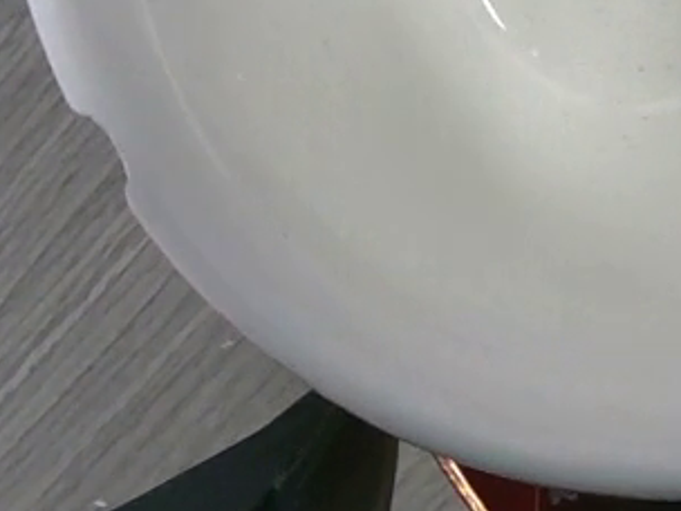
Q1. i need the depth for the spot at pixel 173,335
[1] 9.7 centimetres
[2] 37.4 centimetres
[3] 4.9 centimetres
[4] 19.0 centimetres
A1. [4]

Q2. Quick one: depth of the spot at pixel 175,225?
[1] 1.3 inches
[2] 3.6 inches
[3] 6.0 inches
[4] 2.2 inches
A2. [2]

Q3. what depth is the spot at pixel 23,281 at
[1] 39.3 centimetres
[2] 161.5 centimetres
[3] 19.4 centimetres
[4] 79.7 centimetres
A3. [3]

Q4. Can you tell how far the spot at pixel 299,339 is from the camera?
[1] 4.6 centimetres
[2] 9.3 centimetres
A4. [2]

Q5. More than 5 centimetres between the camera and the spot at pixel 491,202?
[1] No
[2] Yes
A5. [2]

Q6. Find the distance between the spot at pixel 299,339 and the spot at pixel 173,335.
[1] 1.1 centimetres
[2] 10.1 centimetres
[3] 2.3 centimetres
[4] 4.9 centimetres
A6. [2]

